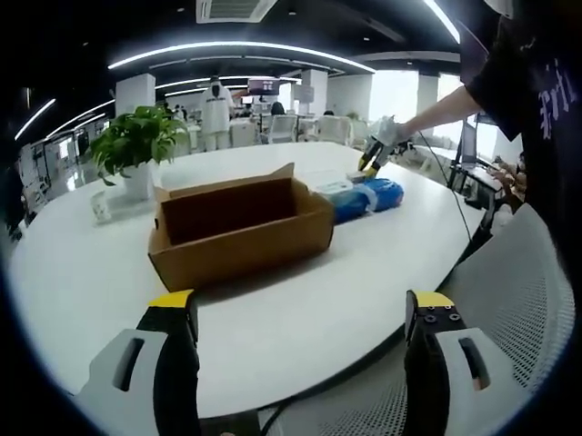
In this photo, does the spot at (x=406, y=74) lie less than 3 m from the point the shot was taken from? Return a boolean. False
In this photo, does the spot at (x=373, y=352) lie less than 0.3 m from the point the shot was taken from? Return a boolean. True
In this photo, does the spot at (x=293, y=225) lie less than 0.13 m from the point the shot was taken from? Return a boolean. False
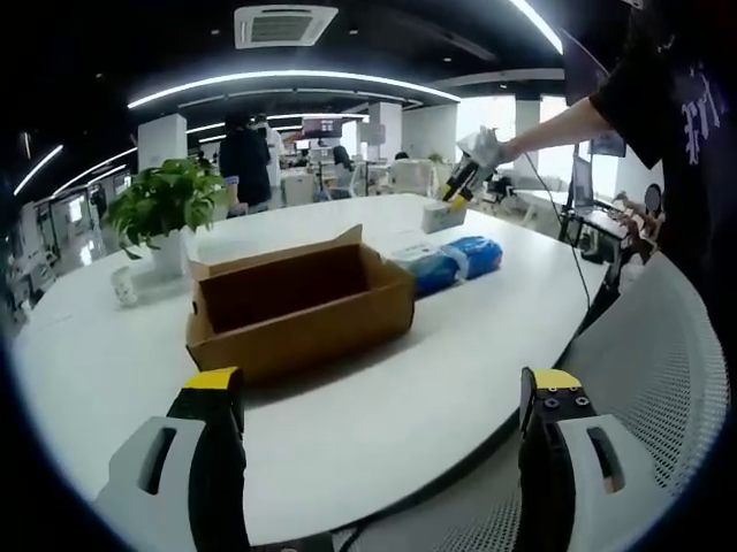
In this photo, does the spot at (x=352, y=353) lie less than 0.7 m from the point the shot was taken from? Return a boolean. True
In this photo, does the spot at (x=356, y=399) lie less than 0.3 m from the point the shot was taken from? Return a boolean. True
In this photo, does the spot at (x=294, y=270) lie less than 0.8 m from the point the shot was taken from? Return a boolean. True
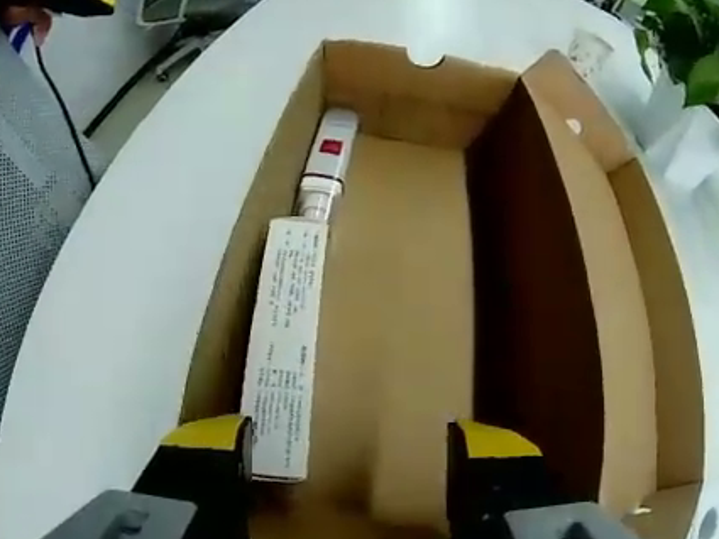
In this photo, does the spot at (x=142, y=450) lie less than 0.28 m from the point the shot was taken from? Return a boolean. True
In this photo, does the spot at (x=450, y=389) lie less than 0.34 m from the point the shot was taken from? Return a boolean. True
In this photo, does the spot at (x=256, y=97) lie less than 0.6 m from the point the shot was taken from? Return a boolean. True
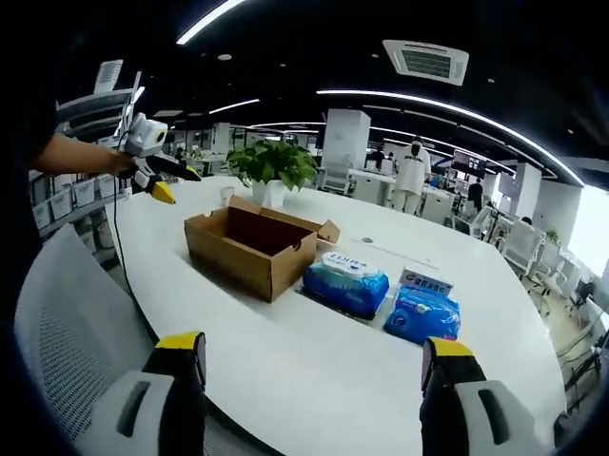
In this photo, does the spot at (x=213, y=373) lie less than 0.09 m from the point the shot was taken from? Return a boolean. False
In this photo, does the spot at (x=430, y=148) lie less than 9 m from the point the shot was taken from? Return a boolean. True
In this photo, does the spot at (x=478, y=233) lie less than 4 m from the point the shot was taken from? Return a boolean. True
